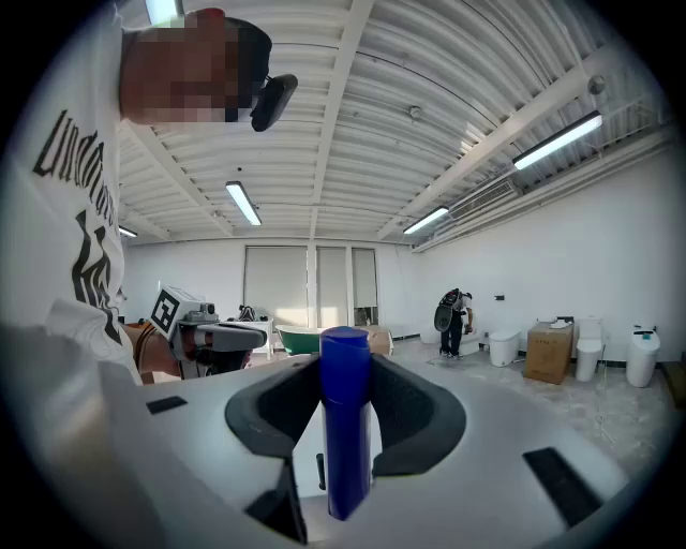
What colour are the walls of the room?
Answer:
The walls are white.
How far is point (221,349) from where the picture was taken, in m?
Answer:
0.19 m.
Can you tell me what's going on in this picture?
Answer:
A gripper holds a blue cylindrical object in a white-walled room with a metal ceiling, while one person is close by on the left and another stands in the background near some toilets.
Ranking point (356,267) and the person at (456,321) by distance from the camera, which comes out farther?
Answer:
Point (356,267).
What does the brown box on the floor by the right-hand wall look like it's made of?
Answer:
Cardboard.
